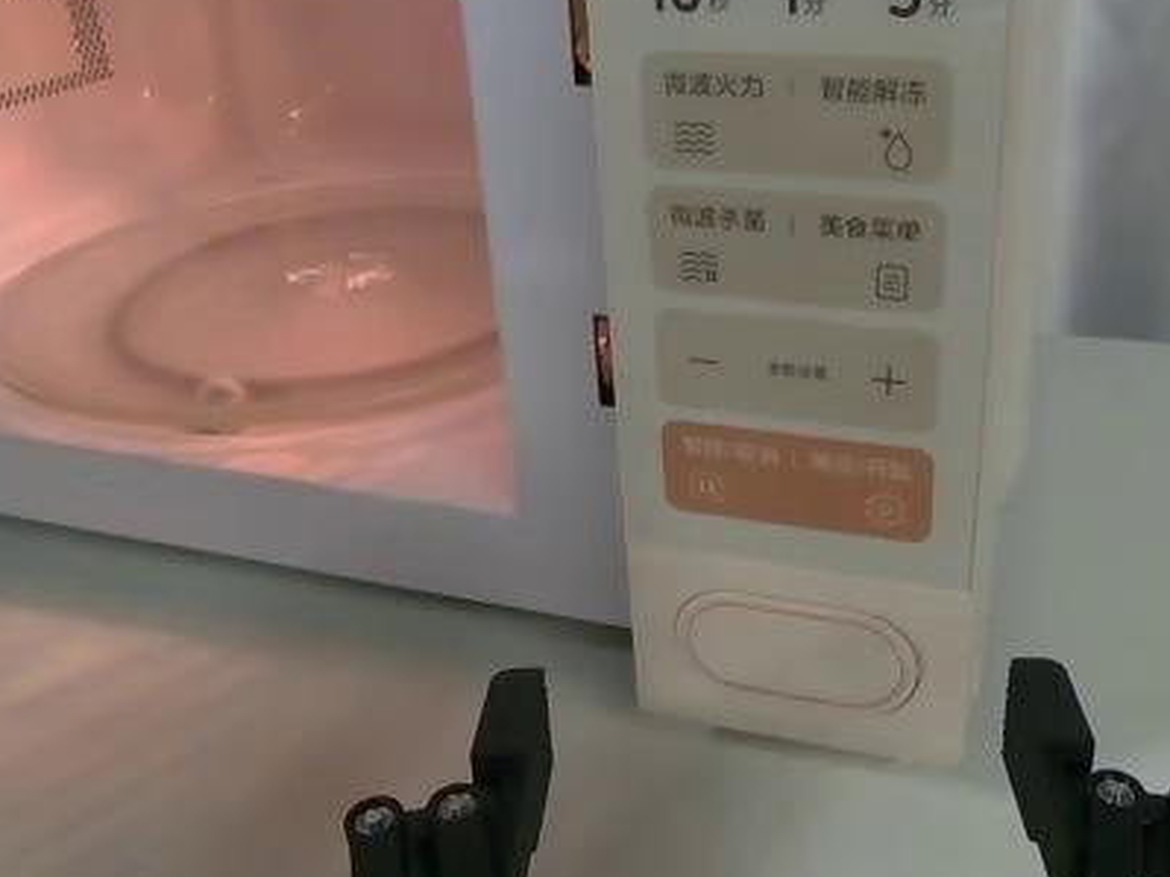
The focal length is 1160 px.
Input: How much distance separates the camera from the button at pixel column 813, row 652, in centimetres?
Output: 26.5 centimetres.
